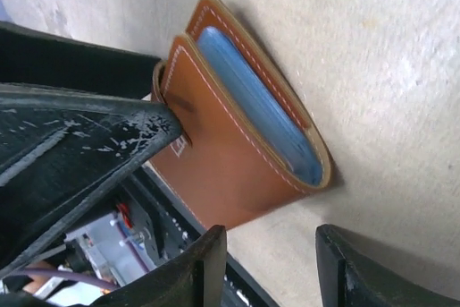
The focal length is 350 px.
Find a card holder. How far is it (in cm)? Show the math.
Position in the image: (248, 155)
Endpoints: (167, 62), (286, 203)
Size in pixels = sqrt((286 - 167)^2 + (203 - 62)^2) = 185 px
True size ≈ 6.8 cm
Depth = focal length * true size / size in pixels = 350 * 6.8 / 185 = 12.9 cm
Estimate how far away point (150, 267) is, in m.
0.440
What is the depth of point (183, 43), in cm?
11.8
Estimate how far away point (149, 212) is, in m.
0.318
